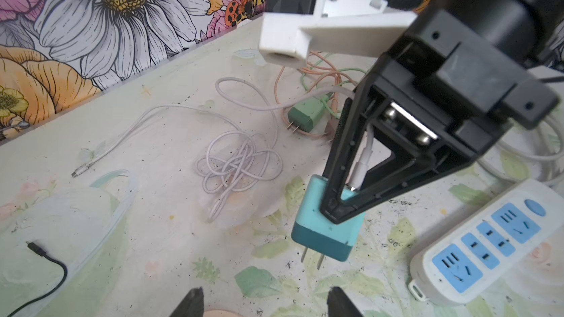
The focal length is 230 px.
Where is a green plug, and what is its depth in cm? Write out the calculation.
Location: (305, 114)
Opposite edges: (303, 100), (321, 117)
Apparent span = √((321 - 303)² + (117 - 100)²) = 25 px
Physical span ≈ 3.8 cm
Depth = focal length × physical span / apparent span = 230 × 3.8 / 25 = 35.0 cm
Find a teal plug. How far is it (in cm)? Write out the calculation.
Location: (329, 238)
Opposite edges: (297, 213), (357, 237)
Apparent span = √((357 - 297)² + (237 - 213)²) = 65 px
Physical span ≈ 4.1 cm
Depth = focal length × physical span / apparent span = 230 × 4.1 / 65 = 14.5 cm
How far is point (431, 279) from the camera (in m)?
0.22
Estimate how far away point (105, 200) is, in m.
0.32
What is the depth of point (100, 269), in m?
0.27
